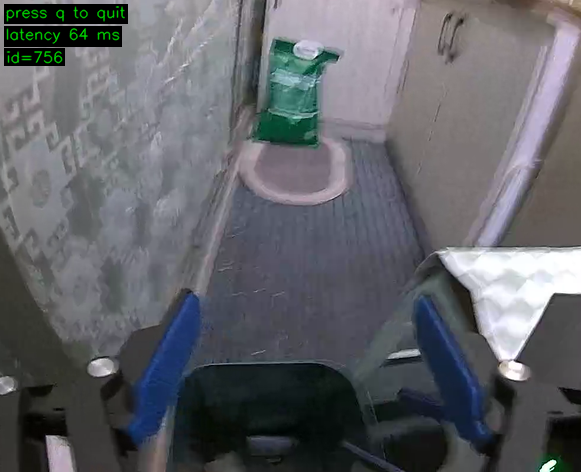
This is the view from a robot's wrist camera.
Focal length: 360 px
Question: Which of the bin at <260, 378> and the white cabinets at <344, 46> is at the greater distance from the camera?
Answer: I'd go with the white cabinets.

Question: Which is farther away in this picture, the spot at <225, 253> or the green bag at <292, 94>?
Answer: The green bag at <292, 94> is further.

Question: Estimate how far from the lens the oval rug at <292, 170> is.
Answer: The oval rug at <292, 170> sits about 130 cm away.

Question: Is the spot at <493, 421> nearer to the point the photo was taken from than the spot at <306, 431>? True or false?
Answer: true

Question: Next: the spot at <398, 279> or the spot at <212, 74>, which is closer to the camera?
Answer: The spot at <212, 74>, by the look of it.

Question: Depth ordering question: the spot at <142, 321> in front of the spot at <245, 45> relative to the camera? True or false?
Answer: true

